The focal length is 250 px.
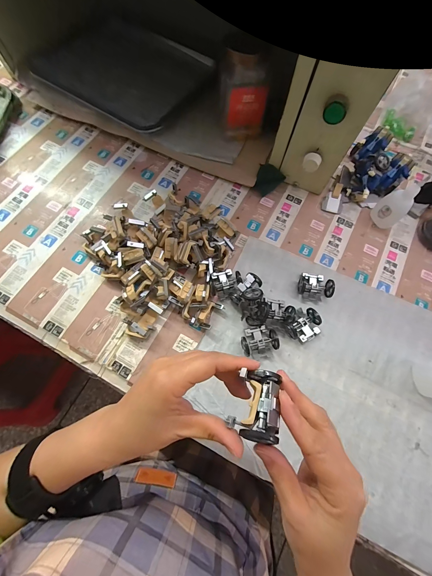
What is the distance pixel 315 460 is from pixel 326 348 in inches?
8.48

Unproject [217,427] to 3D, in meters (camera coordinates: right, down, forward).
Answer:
(0.001, 0.100, 0.178)

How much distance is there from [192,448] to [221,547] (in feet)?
0.59

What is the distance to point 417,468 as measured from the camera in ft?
1.01

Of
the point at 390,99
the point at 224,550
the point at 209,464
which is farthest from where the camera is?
the point at 390,99

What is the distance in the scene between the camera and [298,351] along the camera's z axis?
35.4 cm

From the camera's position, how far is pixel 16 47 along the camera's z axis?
470 millimetres

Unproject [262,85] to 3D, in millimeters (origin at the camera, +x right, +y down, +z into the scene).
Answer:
(72, -316, 387)

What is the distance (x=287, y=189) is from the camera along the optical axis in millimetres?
447

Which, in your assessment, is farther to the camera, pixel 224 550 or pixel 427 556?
pixel 427 556

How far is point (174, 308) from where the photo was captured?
36.7 centimetres

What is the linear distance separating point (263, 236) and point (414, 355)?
11.07 inches

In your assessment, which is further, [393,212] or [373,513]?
[393,212]

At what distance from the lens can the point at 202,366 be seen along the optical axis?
18.8 centimetres

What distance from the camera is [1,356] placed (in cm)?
62.8

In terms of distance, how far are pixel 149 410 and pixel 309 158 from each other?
1.297ft

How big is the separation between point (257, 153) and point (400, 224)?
0.923 ft

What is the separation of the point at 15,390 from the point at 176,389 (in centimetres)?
103.7

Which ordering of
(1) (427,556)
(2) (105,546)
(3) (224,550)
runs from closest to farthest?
(2) (105,546) → (3) (224,550) → (1) (427,556)

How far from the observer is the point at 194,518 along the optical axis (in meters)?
0.24

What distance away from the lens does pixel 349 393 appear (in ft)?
1.10

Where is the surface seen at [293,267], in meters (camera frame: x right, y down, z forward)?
(0.125, -0.034, 0.397)

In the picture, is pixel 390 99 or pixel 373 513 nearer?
pixel 373 513
